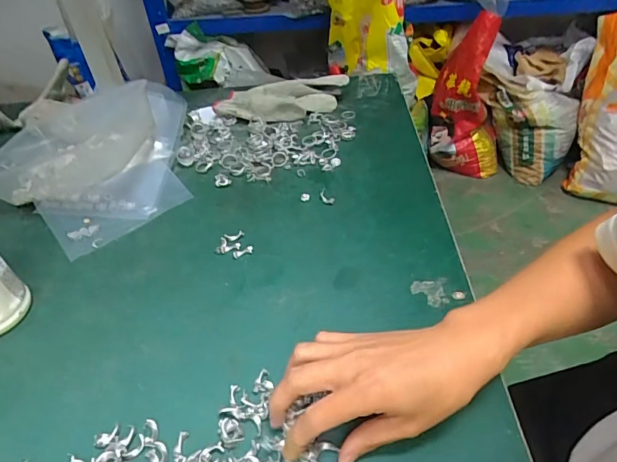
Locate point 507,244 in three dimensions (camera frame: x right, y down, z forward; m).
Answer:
(0.707, 0.050, 1.532)

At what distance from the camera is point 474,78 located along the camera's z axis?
1481 mm

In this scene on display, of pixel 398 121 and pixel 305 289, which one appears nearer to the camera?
pixel 305 289

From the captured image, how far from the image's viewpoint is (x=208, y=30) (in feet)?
5.25

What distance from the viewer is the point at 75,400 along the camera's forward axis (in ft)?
1.10

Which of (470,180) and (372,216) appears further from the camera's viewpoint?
(470,180)

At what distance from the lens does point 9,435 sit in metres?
0.32

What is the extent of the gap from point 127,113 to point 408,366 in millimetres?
479

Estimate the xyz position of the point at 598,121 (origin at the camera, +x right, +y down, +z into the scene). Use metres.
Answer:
(1.025, -0.389, 1.528)

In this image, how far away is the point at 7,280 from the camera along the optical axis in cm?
38.5

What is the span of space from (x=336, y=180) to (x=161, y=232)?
0.21 metres

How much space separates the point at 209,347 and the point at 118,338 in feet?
0.28

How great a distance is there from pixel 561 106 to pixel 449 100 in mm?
421

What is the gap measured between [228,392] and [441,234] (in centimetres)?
25.6

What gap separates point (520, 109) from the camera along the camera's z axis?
64.95 inches

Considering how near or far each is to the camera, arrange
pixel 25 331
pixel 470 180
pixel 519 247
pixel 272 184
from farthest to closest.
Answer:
1. pixel 470 180
2. pixel 519 247
3. pixel 272 184
4. pixel 25 331

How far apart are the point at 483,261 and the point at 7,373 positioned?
1.43 m

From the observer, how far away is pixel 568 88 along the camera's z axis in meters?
1.72

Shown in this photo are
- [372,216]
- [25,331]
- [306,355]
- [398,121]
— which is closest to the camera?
[306,355]

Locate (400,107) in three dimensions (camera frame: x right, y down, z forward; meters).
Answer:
(0.137, -0.184, 0.643)

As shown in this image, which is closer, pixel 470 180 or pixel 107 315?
pixel 107 315

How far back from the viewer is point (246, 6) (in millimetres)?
1659

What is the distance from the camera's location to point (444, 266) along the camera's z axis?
40.8 centimetres
